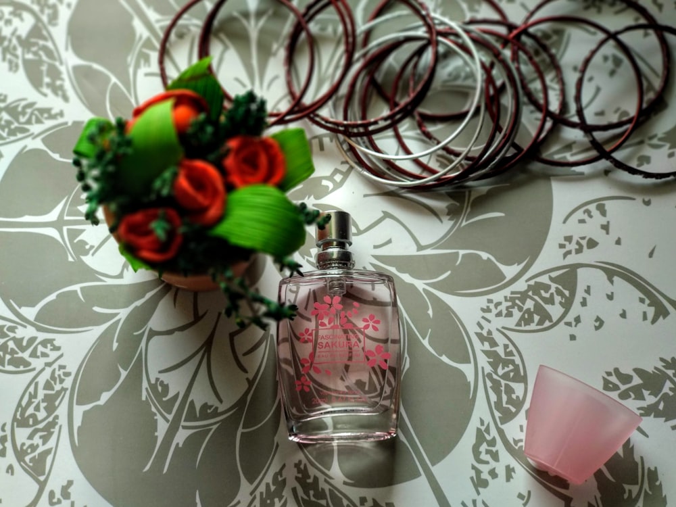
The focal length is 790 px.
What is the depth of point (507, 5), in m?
0.413
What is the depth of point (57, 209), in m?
0.391
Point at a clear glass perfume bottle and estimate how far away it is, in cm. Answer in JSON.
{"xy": [340, 347], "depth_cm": 35.8}
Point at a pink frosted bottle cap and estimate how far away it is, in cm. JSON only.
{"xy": [574, 426], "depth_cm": 34.2}
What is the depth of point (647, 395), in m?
0.372
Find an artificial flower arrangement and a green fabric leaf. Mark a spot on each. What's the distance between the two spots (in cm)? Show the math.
Artificial flower arrangement: pixel (199, 188), depth ~ 28.0 cm
Green fabric leaf: pixel (150, 149), depth ~ 27.8 cm
Difference across the image ~ 2.2 cm
Depth difference = 28.0 - 27.8 = 0.2 cm
Distance = sqrt(difference across the image**2 + depth difference**2) = sqrt(2.2**2 + 0.2**2) = 2.2 cm
